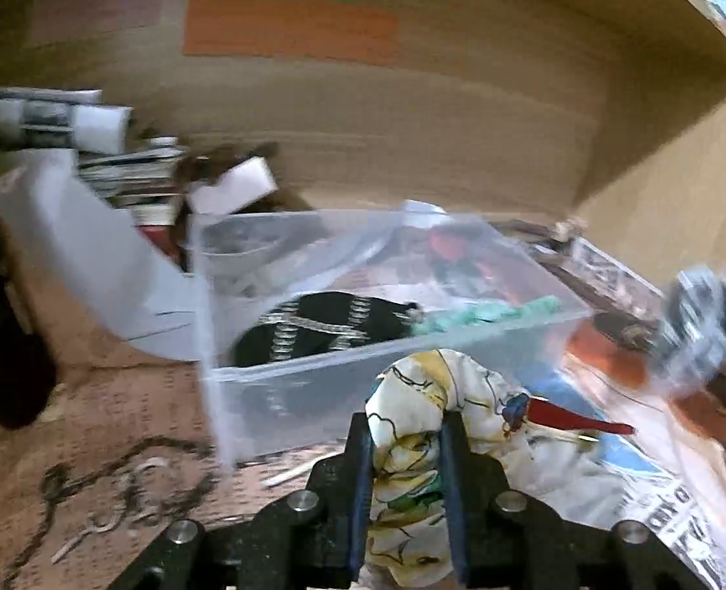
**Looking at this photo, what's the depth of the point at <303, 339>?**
Approximately 9.4 in.

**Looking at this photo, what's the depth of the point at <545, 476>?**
Approximately 6.1 in.

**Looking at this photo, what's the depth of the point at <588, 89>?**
Approximately 16.4 in.

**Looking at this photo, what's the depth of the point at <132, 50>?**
Approximately 10.9 in.

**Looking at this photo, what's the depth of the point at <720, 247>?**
Approximately 11.8 in.

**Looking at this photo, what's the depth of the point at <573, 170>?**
Approximately 19.2 in.

